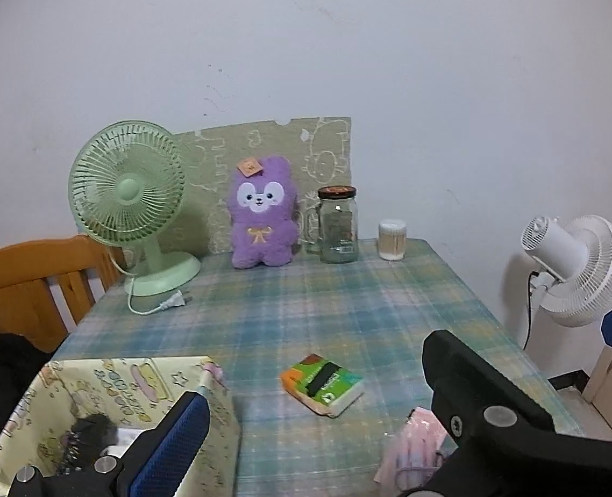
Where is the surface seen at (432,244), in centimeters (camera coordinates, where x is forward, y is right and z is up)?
(75.5, 30.0, 1.4)

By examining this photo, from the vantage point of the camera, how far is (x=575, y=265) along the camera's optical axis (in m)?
0.56

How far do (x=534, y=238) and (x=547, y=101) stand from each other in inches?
15.26

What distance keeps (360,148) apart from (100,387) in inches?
24.63

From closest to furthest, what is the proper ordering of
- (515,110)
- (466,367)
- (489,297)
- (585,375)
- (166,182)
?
1. (466,367)
2. (166,182)
3. (515,110)
4. (489,297)
5. (585,375)

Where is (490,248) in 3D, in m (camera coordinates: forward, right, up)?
(0.762, 0.471, 0.013)

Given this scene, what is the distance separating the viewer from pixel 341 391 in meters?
0.29

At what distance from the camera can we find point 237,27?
1.873 ft

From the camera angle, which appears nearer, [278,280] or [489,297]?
[278,280]

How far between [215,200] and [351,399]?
534 mm

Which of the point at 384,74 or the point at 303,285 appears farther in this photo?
the point at 384,74

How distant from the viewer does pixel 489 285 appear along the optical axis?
80.1cm

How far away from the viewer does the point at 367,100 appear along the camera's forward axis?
0.64 metres

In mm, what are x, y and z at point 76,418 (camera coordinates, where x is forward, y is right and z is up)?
(253, -250, -162)

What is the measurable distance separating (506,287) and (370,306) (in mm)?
568

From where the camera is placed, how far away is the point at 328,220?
0.61 meters

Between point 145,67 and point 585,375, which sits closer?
point 145,67

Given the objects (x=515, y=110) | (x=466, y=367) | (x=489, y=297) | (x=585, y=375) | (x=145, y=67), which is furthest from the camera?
(x=585, y=375)

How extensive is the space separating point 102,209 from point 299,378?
1.372 feet

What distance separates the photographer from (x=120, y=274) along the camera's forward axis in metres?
0.71

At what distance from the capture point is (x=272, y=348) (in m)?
0.41

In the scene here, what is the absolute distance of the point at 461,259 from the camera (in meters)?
0.77
